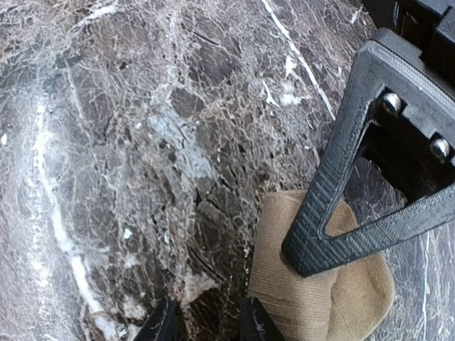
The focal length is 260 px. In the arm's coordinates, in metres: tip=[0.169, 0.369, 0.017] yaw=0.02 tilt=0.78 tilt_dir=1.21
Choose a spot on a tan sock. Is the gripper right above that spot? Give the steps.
Tan sock: pixel (324, 312)
Going straight down, the gripper lands at: (202, 306)
Offset right in the image ≈ 0.038 m
Offset up in the image ≈ -0.002 m
Image right, in the arm's axes = (cos(yaw), sin(yaw)) = (cos(0.02), sin(0.02)) = (1.000, 0.020)
Image up, in the arm's axes = (-sin(yaw), cos(yaw)) = (-0.020, 1.000)
Move = offset right × image right + offset up × image up = 0.038 × (1.000, 0.020) + (-0.002) × (-0.020, 1.000) = (0.038, -0.001) m
Goal = tip + move = (0.169, 0.369) + (0.038, -0.001) = (0.207, 0.368) m
Distance to move = √(0.038² + (-0.001)²) = 0.038 m
Lined up (within 0.02 m)? 0.038 ≥ 0.02, so no
